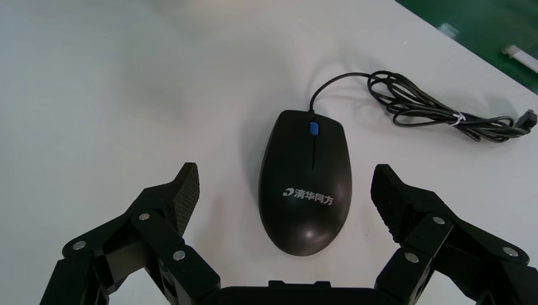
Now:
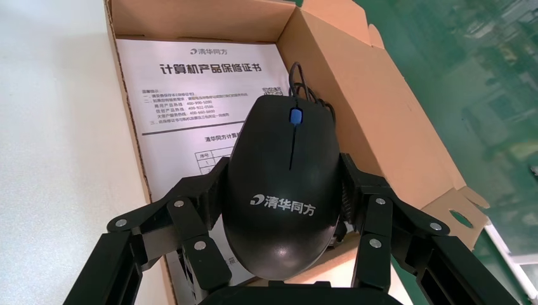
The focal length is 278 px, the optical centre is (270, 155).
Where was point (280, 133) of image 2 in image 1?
moved
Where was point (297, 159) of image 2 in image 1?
moved
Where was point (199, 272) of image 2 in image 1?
on the gripper
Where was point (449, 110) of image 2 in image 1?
out of view
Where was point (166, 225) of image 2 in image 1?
on the gripper
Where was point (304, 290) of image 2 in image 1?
on the gripper
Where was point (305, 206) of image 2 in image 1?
moved
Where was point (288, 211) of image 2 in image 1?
moved
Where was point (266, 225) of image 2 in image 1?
moved
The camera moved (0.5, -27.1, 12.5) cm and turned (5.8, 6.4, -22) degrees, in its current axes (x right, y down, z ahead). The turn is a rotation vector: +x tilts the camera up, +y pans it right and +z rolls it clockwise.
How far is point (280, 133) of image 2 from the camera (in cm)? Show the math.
Match in image 1: it moved, so can't triangulate
Estimated depth ≈ 13.8 cm
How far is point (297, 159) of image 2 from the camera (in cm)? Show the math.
Match in image 1: it moved, so can't triangulate
Estimated depth ≈ 13.1 cm
